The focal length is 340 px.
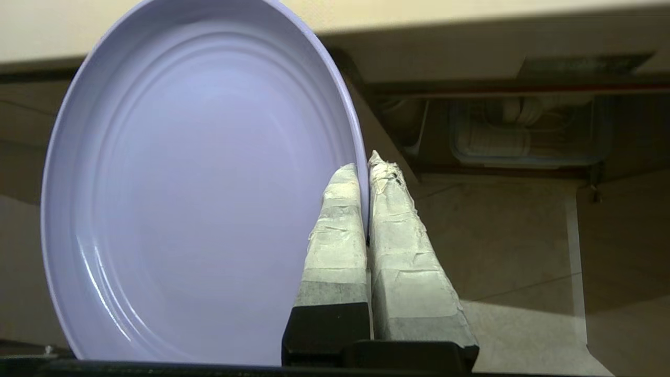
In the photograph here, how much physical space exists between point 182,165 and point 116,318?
0.295 ft

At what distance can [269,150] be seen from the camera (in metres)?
0.160

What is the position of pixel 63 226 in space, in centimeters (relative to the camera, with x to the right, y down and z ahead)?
(-15.1, 2.1, 18.7)

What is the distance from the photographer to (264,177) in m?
0.161

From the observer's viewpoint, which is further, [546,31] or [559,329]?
[559,329]

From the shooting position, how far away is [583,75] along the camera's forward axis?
220 millimetres

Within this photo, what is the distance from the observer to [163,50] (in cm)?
17.8

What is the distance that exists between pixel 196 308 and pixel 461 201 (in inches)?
33.76

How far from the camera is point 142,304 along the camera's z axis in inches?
7.14

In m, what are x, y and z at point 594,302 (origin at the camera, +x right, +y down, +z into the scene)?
(0.593, 0.258, 0.756)

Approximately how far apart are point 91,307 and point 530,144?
29.22 inches

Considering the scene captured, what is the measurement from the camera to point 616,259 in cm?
66.8

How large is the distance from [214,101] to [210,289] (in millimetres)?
95

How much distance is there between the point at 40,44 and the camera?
245mm

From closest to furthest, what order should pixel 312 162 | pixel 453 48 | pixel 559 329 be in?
pixel 312 162, pixel 453 48, pixel 559 329

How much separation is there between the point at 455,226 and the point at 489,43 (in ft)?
2.647

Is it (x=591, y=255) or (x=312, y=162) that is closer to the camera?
(x=312, y=162)

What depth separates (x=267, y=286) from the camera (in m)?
0.159

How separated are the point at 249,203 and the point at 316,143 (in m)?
0.046

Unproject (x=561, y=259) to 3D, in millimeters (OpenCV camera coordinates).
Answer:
(569, 175, 831)

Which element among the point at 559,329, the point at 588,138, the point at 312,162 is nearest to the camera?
the point at 312,162

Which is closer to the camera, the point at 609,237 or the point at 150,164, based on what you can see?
the point at 150,164

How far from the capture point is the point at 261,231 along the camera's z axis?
161 mm
